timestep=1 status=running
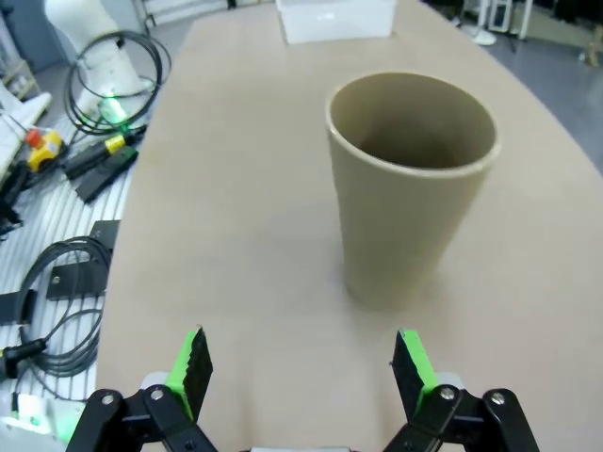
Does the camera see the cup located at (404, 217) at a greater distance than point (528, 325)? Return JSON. {"answer": false}
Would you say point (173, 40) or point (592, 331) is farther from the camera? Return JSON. {"answer": "point (173, 40)"}
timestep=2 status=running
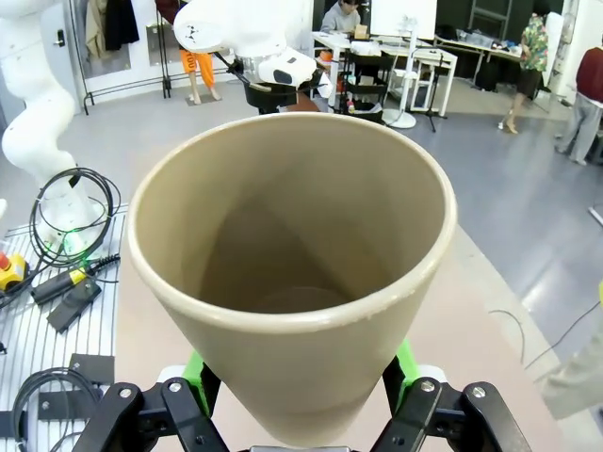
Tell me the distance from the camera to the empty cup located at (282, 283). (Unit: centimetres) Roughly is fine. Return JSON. {"answer_cm": 16}
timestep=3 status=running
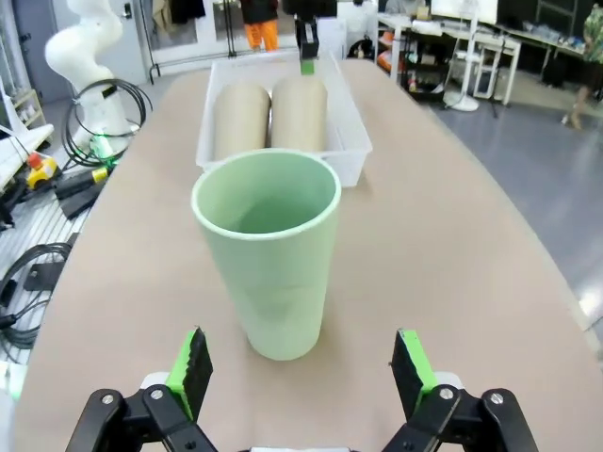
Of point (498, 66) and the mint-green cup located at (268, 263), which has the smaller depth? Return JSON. {"answer": "mint-green cup located at (268, 263)"}
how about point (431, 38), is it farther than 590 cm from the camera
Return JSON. {"answer": false}
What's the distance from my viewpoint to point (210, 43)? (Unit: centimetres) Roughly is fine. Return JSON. {"answer_cm": 361}
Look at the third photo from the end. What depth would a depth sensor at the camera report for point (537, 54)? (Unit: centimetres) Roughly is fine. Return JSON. {"answer_cm": 230}
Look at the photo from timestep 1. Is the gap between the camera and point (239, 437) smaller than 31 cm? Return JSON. {"answer": true}
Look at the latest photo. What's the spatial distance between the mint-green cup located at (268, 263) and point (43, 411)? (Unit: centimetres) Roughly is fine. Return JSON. {"answer_cm": 29}
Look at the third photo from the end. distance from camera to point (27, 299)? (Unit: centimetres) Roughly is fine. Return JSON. {"answer_cm": 44}
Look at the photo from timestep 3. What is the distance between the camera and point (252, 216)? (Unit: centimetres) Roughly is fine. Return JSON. {"answer_cm": 24}
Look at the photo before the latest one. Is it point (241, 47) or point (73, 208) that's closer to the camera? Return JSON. {"answer": "point (241, 47)"}
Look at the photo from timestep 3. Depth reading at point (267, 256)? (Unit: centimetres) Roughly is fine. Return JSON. {"answer_cm": 17}
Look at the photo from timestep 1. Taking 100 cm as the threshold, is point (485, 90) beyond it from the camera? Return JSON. {"answer": false}
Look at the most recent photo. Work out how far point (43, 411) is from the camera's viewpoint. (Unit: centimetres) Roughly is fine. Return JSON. {"answer_cm": 23}
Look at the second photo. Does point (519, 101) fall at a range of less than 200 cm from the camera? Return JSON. {"answer": false}
